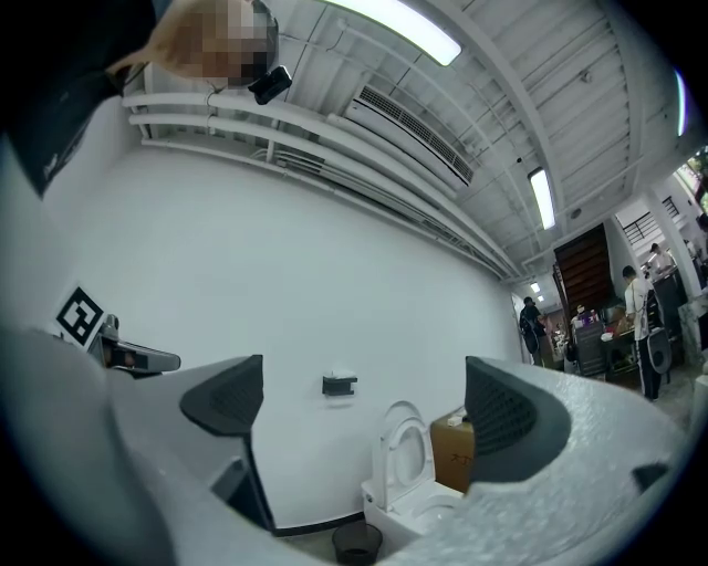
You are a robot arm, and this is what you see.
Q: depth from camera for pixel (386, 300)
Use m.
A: I'd say 1.280 m.
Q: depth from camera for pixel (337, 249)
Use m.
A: I'd say 1.238 m.
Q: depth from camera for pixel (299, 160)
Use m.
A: I'd say 1.195 m.
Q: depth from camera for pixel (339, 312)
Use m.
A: I'd say 1.044 m.
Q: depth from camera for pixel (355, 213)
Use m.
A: I'd say 1.504 m.
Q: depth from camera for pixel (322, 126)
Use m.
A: I'd say 0.898 m.
